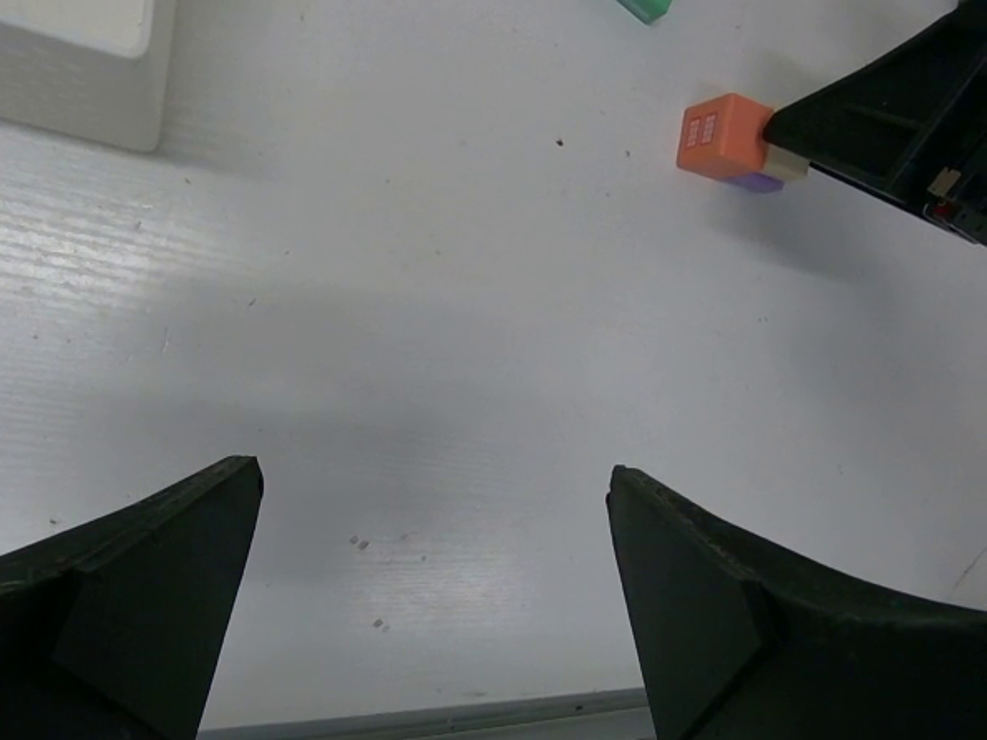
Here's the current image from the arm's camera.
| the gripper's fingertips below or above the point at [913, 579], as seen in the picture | above |
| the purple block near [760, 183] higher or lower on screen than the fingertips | higher |
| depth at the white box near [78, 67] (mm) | 153 |
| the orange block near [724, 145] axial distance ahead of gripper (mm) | 203 |
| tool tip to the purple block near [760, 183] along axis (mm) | 222 |
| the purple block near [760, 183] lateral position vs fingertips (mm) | right by 162 |
